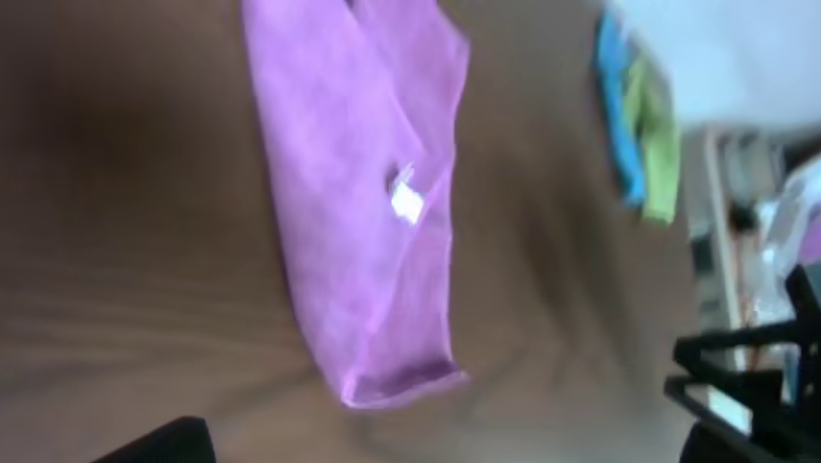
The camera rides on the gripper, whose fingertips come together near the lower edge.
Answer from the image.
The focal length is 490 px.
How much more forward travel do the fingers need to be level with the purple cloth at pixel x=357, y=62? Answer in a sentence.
The approach depth from the fingertips to the purple cloth at pixel x=357, y=62 is about 26.5 cm.
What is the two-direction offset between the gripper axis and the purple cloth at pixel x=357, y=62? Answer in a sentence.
The alignment correction needed for the purple cloth at pixel x=357, y=62 in the end effector's frame is 5.3 cm left and 5.6 cm up.
